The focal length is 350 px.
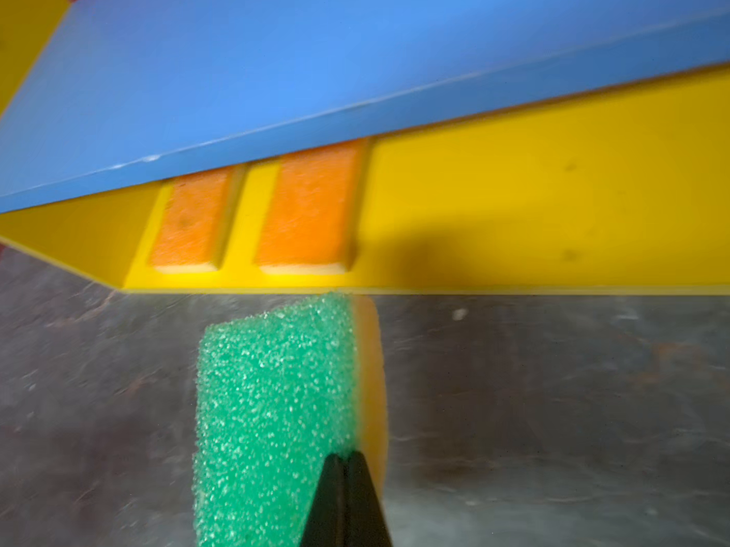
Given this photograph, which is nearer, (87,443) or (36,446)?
(87,443)

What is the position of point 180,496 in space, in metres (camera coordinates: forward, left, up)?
(0.230, 0.128, -0.145)

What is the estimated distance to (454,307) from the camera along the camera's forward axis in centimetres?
21.6

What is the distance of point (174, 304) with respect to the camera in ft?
1.003

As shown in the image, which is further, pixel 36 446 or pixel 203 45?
pixel 36 446

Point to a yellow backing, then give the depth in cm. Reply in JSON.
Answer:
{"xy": [371, 378], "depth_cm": 10.5}

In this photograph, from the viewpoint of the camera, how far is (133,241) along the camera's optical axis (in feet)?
1.093

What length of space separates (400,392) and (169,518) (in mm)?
180

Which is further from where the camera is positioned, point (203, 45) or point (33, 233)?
point (33, 233)

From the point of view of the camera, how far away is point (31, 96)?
229 millimetres

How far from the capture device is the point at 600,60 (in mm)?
82

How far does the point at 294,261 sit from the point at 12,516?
13.06 inches

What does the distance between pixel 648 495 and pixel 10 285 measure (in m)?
0.665

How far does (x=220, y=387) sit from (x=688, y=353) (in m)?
0.206

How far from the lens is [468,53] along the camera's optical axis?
0.092 meters

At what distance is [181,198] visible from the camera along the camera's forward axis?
307mm

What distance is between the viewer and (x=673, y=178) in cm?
19.1

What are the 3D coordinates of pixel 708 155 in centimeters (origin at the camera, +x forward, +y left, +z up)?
(18.9, -17.1, 5.5)

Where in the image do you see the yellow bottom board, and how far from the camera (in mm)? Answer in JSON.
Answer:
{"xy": [547, 216], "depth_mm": 205}
